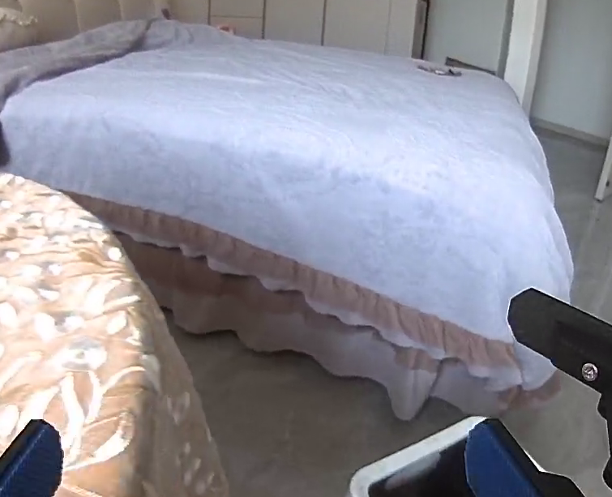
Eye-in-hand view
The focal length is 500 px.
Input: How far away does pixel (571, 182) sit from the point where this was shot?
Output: 2582 mm
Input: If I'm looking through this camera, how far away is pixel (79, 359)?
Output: 205 mm
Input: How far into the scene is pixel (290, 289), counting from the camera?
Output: 917 mm
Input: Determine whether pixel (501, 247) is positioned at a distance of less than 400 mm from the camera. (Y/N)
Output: N
